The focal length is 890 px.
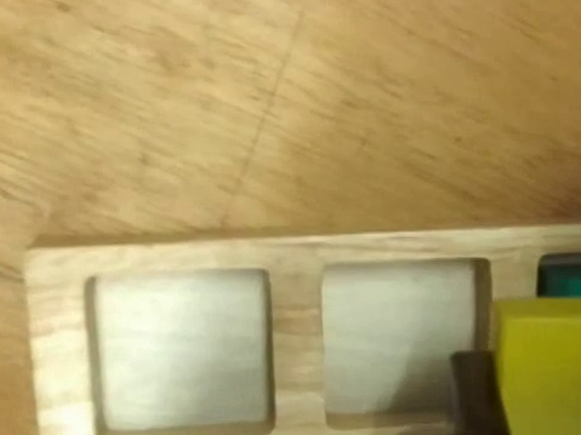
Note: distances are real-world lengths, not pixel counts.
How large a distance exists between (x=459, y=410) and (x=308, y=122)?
8.5cm

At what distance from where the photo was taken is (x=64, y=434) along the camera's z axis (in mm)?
199

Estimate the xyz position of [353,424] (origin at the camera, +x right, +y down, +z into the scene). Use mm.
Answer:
(15, 48, 205)

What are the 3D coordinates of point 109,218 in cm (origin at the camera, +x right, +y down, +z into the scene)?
(-4.0, 0.1, 20.6)

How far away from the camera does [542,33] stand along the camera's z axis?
0.676ft

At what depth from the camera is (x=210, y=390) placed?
0.679 ft

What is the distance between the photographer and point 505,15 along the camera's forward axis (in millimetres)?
205

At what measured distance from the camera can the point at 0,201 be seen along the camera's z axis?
8.04 inches

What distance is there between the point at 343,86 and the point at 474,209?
0.137 feet

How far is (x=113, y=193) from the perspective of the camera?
0.20 metres

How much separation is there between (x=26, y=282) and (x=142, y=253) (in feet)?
0.08

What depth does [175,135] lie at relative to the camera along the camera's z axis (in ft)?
0.67

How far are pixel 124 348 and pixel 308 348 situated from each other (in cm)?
4.1

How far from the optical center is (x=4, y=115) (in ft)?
0.66

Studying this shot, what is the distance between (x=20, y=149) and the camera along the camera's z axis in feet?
0.67

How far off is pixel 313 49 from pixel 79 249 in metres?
0.07

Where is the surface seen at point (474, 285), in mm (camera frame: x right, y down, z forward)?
(43, 16, 205)
